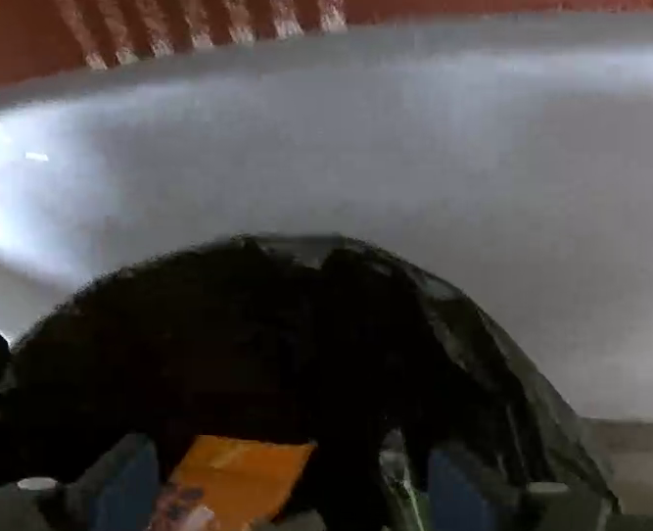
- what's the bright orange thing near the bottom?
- it looks like an orange packet or wrapper with a darker printed patch at one end.
- Is the spot seen at (486, 337) in front of pixel (581, 286), as seen from the camera?
- Yep.
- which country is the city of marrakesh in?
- marrakesh is in morocco.
- Distance between pixel (138, 119) and the spot seen at (486, 337) please
No need to be exact. Use a full sentence.
- The distance of pixel (138, 119) from the spot seen at (486, 337) is about 18cm.
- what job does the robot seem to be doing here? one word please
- cleaning
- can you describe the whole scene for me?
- the view looks down into a dark, shiny plastic opening, with two bluish-grey gripper fingers at the bottom edge. an orange item sits between them, and there's something clear and crinkly nearby. behind it all is a smooth grey surface, with a reddish-brown strip with pale stripes along the top.
